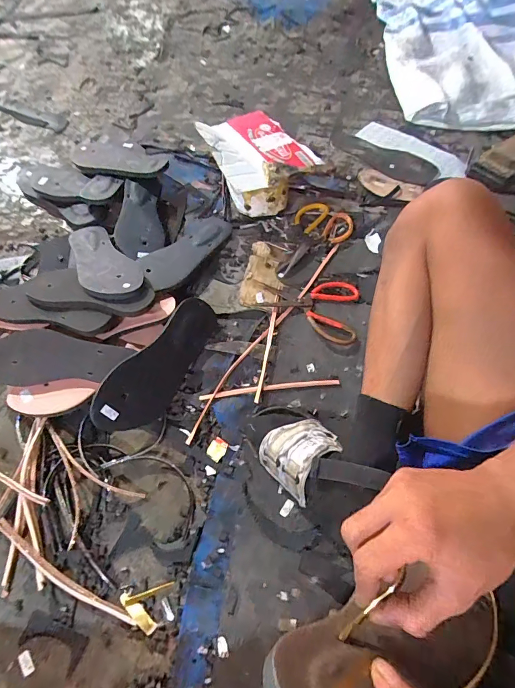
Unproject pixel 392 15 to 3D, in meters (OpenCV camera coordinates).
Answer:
(0.452, -1.095, 1.254)

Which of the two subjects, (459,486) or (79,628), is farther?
(79,628)

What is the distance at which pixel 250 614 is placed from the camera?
467 millimetres

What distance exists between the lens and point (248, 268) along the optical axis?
72.6cm

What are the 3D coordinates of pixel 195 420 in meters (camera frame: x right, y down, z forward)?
(-0.100, 0.123, 0.599)

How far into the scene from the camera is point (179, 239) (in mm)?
750

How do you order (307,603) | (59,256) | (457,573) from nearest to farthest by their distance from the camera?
(457,573) → (307,603) → (59,256)

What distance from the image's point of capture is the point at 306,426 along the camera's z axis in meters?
0.53

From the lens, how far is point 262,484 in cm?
54.3

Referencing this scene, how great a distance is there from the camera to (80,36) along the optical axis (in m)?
1.07

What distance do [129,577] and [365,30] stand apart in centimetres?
159.9

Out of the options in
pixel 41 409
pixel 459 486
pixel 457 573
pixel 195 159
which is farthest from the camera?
pixel 195 159

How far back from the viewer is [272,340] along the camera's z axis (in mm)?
649

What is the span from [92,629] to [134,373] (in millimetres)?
337

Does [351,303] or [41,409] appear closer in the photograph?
[41,409]

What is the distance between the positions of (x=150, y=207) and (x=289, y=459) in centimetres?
58.5

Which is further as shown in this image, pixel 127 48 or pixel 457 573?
pixel 127 48

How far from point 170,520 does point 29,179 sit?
2.492ft

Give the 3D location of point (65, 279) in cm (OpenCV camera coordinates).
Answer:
(-33.3, -11.1, 65.2)

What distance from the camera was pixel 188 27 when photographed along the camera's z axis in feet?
3.66

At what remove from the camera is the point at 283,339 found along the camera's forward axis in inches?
25.54

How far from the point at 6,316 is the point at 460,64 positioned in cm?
139.4

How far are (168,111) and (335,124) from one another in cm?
42.9
